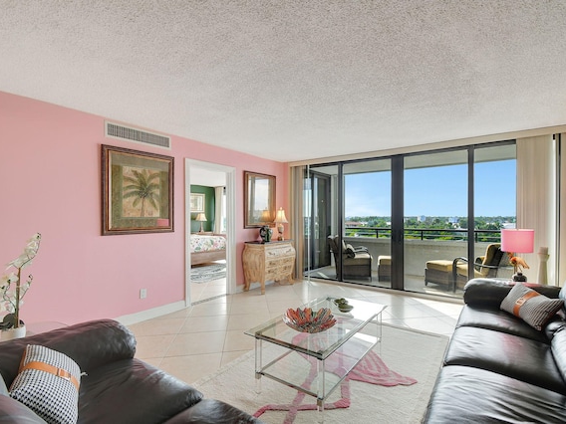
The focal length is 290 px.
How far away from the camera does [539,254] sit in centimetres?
322

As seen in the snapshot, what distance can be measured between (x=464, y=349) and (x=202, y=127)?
3493mm

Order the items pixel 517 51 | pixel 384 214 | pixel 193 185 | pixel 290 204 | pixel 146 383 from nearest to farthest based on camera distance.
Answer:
pixel 146 383
pixel 517 51
pixel 384 214
pixel 290 204
pixel 193 185

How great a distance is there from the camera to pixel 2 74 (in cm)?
240

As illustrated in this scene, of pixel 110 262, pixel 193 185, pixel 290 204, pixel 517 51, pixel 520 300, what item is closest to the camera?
pixel 517 51

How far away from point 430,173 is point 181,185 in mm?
3827

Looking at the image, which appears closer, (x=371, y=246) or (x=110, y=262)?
(x=110, y=262)

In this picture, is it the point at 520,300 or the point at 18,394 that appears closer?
the point at 18,394

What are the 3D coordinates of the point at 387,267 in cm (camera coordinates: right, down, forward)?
(183, 97, 502)

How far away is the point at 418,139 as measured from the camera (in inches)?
164

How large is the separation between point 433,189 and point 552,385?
3.48 m

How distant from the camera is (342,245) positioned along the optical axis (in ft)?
18.3

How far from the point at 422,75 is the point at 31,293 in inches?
157

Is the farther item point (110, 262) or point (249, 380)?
point (110, 262)

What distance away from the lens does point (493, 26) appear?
64.9 inches

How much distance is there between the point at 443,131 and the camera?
376 centimetres

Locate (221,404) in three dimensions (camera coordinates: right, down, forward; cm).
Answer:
(-27, 87, 134)

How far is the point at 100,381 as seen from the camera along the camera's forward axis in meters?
1.54

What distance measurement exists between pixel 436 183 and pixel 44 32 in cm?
475

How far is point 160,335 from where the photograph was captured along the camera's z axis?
3.27m

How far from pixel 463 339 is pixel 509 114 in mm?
2579

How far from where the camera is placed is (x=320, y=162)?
5.62 metres

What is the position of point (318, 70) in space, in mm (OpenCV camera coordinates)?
(274, -1080, 2216)
